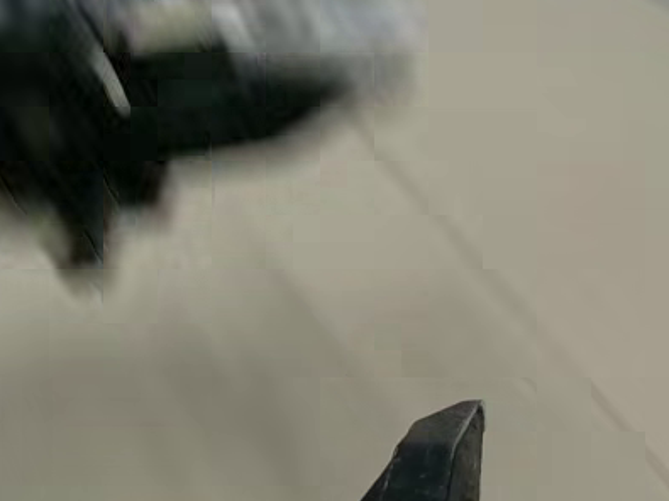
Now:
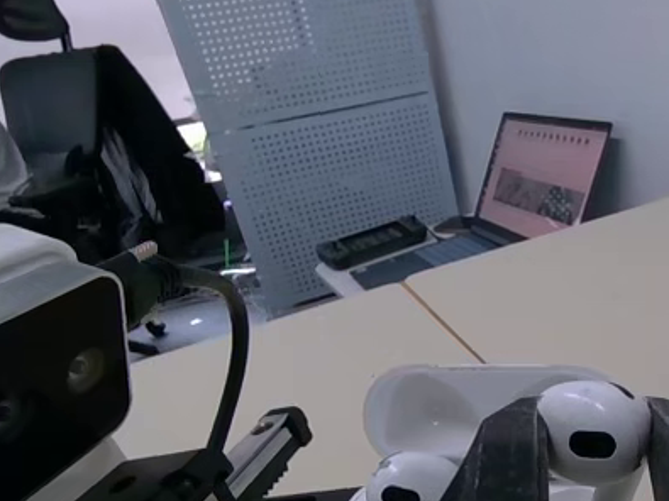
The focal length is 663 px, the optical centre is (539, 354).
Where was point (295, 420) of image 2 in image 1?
moved
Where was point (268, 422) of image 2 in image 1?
moved
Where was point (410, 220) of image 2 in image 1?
out of view
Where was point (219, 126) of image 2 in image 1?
out of view
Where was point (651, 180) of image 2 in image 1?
out of view
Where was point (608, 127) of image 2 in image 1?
out of view
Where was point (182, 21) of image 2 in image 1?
out of view
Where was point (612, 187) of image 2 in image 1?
out of view
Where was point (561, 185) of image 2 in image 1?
out of view
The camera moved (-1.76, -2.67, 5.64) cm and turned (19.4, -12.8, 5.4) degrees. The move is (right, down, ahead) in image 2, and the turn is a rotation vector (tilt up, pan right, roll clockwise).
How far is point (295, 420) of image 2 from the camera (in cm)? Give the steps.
Same point in image 1: it moved, so can't triangulate
Depth ≈ 18.3 cm
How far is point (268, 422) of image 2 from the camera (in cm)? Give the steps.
Same point in image 1: it moved, so can't triangulate
Depth ≈ 18.1 cm
